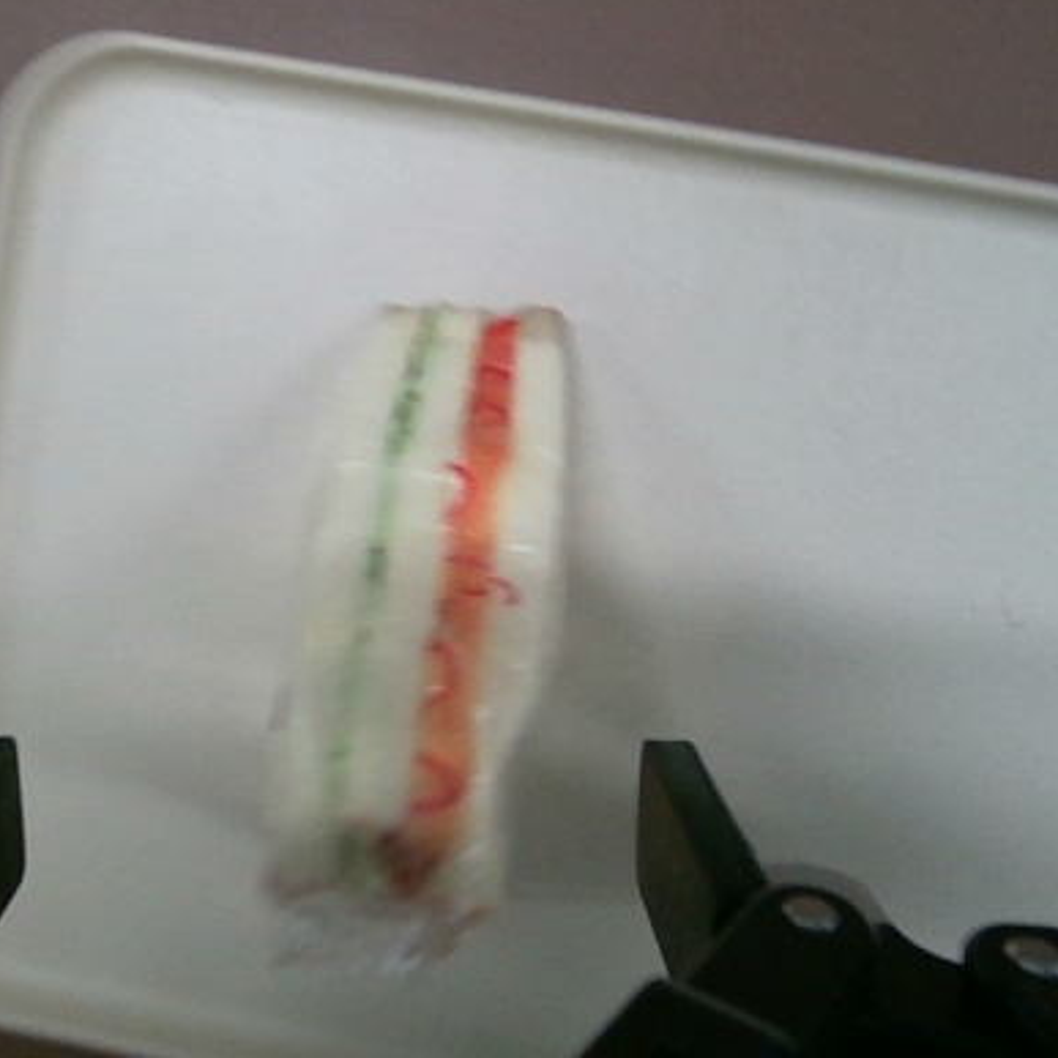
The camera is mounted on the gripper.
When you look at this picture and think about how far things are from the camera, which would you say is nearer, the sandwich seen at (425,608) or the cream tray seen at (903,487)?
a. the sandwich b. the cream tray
a
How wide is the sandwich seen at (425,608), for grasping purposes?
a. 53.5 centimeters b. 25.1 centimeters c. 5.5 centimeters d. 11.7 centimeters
c
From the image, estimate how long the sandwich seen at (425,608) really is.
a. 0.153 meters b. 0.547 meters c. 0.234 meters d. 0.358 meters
a
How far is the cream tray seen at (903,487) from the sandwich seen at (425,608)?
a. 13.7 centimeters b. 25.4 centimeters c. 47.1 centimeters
a
